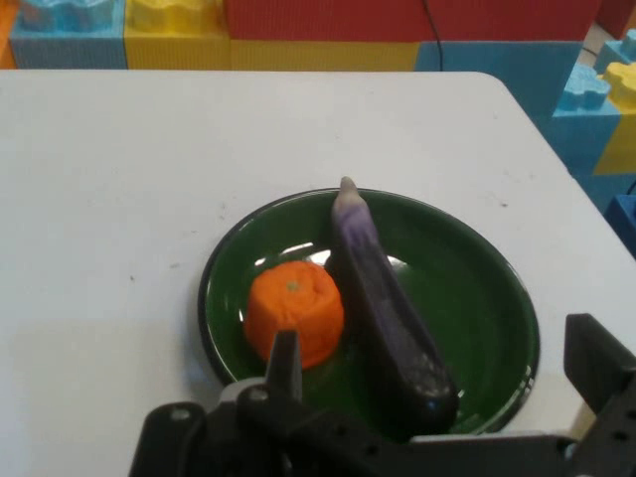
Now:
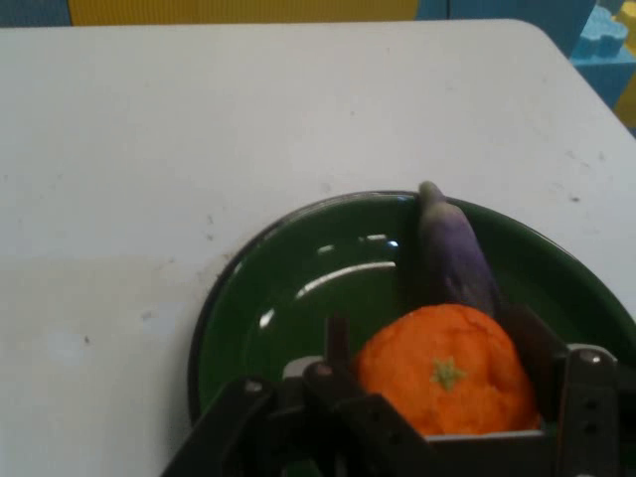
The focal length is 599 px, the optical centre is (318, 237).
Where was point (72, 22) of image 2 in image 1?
[127, 67]
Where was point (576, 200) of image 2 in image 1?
[505, 205]
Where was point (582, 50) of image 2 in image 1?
[568, 103]
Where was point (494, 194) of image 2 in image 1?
[440, 199]
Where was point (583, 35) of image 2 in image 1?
[568, 90]
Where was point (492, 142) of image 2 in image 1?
[445, 163]
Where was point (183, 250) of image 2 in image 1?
[201, 225]
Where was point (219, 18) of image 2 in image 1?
[247, 68]
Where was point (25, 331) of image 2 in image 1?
[90, 269]
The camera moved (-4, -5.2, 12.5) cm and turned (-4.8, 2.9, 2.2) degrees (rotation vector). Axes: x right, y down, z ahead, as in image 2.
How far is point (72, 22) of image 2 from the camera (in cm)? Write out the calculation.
Same point in image 1: (127, 67)
Lens distortion: small
Without the rotation = (127, 67) rotated by (4.8, -2.9, -2.2) degrees = (79, 16)
Shift in x = 79 − 72 = 7 px, too small to triangulate
Estimated depth ≈ 73.6 cm
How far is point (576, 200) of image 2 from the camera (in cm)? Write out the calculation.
Same point in image 1: (505, 205)
Lens distortion: small
Without the rotation = (505, 205) rotated by (4.8, -2.9, -2.2) degrees = (471, 149)
Shift in x = 471 − 576 = -105 px
Pixels from centre = 471 − 318 = 153 px
Depth = (focal length × move right − pixels from centre × move ahead) / shift = (599 × (-4) − 153 × 12.5) / (-105) = (-2396 − 1912.5) / (-105) = -4308.5 / (-105) = 41.0 cm
